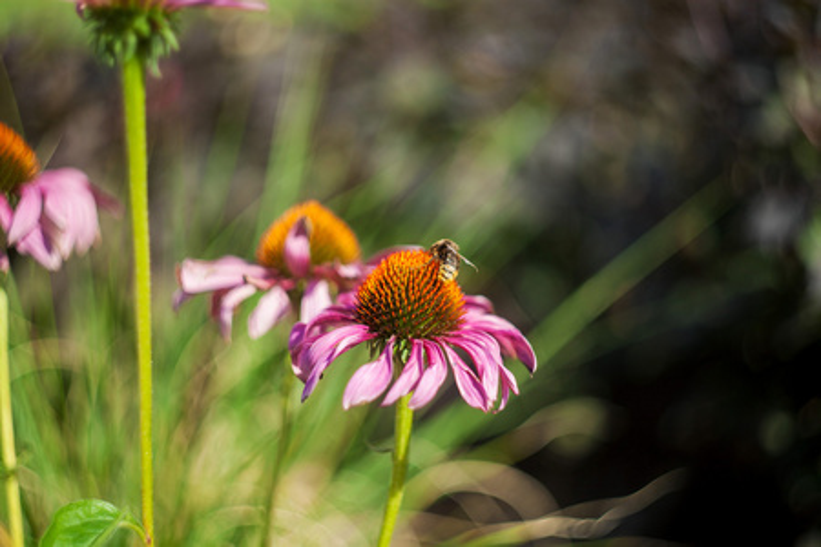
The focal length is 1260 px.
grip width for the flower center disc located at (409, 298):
3.3 cm
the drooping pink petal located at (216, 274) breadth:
1.0 cm
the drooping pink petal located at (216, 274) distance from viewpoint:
43.9 cm
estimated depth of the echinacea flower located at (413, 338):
38.9 cm
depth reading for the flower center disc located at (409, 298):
38.6 cm
